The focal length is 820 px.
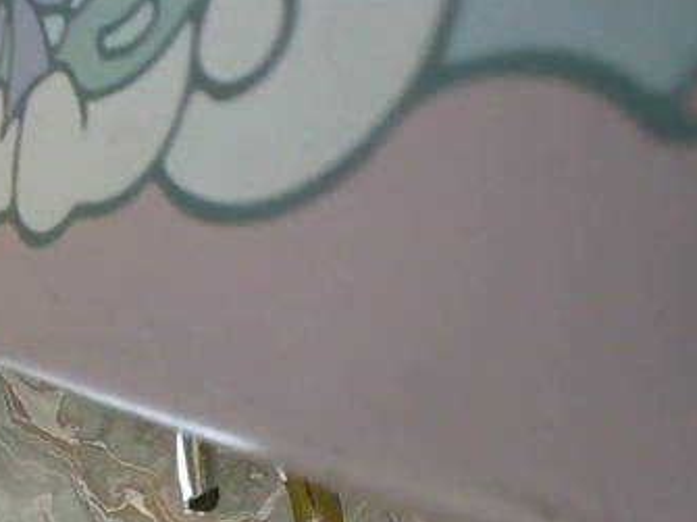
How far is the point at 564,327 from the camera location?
0.040m

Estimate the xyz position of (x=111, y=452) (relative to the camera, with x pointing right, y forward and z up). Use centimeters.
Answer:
(-5.1, 17.3, -4.1)

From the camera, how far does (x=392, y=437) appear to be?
0.146 feet

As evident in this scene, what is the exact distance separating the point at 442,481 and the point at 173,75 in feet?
0.102

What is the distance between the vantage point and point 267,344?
0.161ft

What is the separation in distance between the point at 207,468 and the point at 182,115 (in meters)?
0.110

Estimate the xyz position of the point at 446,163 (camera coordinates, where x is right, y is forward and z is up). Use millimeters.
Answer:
(5, 43, 5)

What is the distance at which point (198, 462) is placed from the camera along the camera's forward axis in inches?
5.94

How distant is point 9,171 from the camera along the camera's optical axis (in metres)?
0.064

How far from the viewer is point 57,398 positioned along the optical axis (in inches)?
7.47

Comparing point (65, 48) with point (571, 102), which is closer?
point (571, 102)

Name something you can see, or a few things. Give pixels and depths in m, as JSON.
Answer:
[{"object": "padlock", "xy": [308, 520], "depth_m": 0.082}]

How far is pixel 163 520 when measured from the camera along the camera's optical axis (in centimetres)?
15.8

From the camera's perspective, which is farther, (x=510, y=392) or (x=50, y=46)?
(x=50, y=46)

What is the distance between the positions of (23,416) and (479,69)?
0.187 metres

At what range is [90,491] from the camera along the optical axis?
17.6 centimetres

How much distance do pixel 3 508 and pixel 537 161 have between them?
7.93 inches
